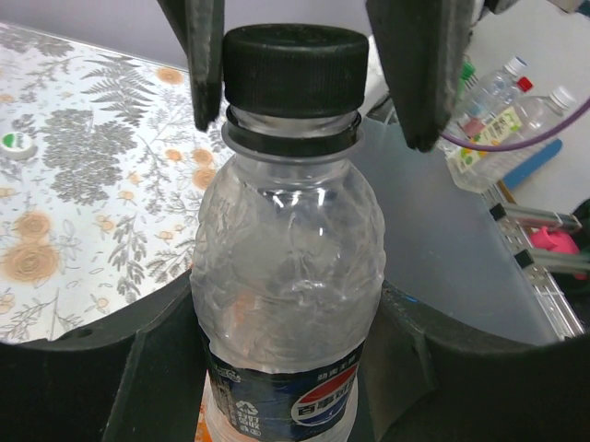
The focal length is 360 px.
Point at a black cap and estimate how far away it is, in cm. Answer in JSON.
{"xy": [288, 71], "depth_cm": 6.3}
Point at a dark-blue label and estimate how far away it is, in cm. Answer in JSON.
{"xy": [293, 405], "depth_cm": 9.5}
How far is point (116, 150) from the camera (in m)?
0.453
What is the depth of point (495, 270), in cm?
62.1
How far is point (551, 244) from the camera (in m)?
0.724
